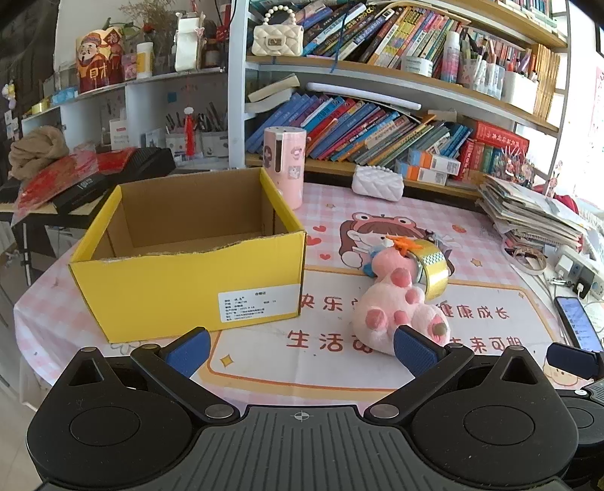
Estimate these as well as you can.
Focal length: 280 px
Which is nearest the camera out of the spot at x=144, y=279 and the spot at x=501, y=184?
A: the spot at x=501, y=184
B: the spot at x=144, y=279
B
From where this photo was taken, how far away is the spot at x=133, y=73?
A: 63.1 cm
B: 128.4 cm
A
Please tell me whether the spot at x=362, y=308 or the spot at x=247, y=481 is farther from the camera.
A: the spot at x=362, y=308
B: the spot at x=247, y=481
A
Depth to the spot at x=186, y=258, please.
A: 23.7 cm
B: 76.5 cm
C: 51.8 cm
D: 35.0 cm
A
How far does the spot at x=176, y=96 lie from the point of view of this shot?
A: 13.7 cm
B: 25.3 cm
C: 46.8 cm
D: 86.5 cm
D
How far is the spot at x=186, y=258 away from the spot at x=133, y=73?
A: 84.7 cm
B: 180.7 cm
A
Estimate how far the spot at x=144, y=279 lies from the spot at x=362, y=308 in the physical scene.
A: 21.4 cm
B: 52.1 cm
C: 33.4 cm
A
